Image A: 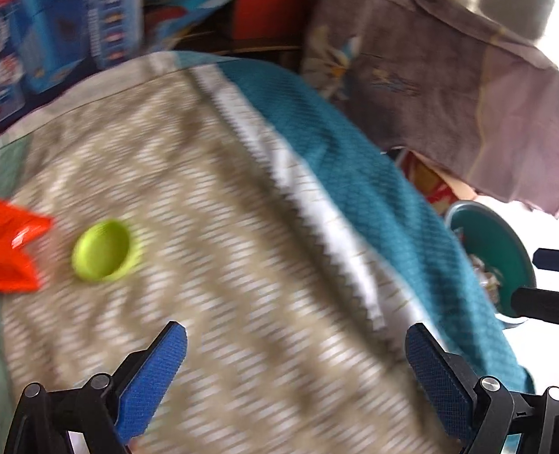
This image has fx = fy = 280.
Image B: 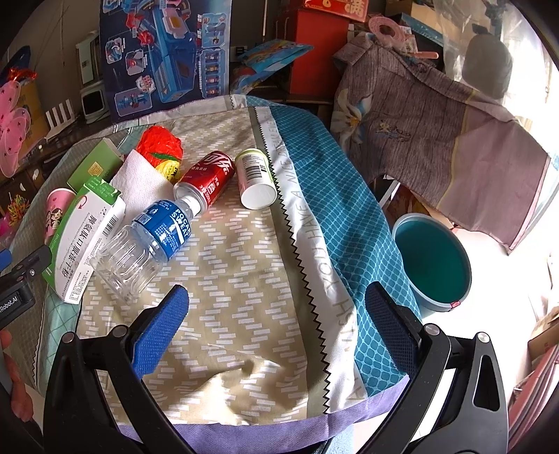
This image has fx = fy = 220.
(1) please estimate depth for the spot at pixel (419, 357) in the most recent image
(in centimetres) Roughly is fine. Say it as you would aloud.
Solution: five centimetres
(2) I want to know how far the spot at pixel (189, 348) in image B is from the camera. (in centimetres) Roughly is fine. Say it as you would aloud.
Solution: sixteen centimetres
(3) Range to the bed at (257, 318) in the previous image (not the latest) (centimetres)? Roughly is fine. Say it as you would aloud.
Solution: eighteen centimetres
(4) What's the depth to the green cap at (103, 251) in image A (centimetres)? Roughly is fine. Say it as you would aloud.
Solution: nineteen centimetres
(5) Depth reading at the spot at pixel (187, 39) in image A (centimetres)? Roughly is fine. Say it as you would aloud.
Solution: fifty-three centimetres
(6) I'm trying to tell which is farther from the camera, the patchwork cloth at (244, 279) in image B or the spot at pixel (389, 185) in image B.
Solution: the spot at pixel (389, 185) in image B
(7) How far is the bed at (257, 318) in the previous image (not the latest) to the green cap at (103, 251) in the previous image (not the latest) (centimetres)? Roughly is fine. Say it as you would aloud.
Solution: thirteen centimetres
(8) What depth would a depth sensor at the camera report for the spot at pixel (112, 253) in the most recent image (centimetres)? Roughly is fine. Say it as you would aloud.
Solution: twenty-two centimetres
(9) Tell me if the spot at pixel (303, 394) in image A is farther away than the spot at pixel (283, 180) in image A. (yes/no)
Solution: no
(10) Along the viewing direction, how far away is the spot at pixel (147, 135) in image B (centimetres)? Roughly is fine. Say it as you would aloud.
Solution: twenty-eight centimetres
